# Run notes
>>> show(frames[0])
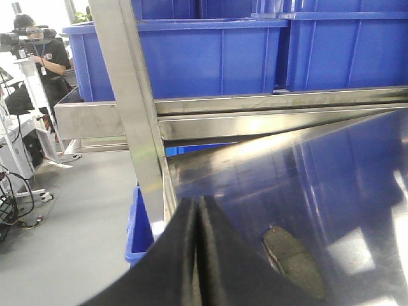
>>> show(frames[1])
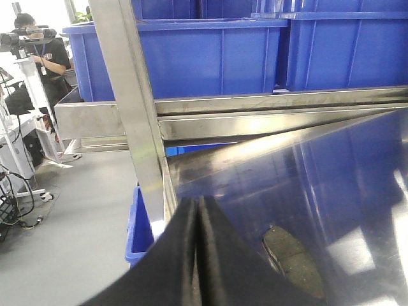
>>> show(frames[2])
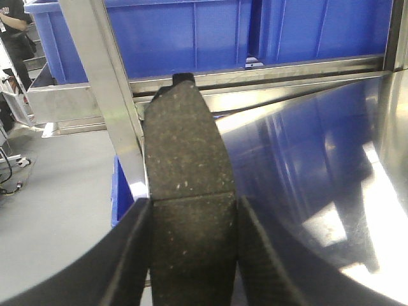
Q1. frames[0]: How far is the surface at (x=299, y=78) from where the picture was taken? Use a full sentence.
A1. The surface at (x=299, y=78) appears at a camera distance of 689 millimetres.

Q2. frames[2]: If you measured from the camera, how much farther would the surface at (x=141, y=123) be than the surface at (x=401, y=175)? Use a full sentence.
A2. The camera's distance to the surface at (x=141, y=123) is greater than its distance to the surface at (x=401, y=175) by 213 millimetres.

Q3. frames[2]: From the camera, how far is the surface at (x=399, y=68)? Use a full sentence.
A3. In camera coordinates, the surface at (x=399, y=68) has a depth of 689 millimetres.

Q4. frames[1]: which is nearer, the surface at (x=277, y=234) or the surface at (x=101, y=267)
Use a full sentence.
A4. Depth-wise, of the surface at (x=277, y=234) and the surface at (x=101, y=267), the nearer is the surface at (x=277, y=234).

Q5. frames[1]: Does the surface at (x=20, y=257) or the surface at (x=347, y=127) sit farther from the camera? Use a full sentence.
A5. Between the surface at (x=20, y=257) and the surface at (x=347, y=127), the greater distance from the camera belongs to the surface at (x=20, y=257).

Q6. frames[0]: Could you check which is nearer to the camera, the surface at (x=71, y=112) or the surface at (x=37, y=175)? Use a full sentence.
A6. Of the surface at (x=71, y=112) and the surface at (x=37, y=175), the one in front from the camera's view is the surface at (x=71, y=112).

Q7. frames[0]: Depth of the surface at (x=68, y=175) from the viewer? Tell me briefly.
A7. The surface at (x=68, y=175) is at a depth of 2496 millimetres.

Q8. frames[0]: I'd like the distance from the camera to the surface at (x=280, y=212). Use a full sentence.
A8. In camera coordinates, the surface at (x=280, y=212) has a depth of 387 millimetres.

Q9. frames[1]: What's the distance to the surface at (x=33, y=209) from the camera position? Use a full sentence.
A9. Relative to the camera, the surface at (x=33, y=209) sits at a depth of 2070 millimetres.

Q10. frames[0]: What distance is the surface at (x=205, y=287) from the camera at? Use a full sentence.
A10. Along the camera's viewing axis, the surface at (x=205, y=287) is 80 millimetres out.

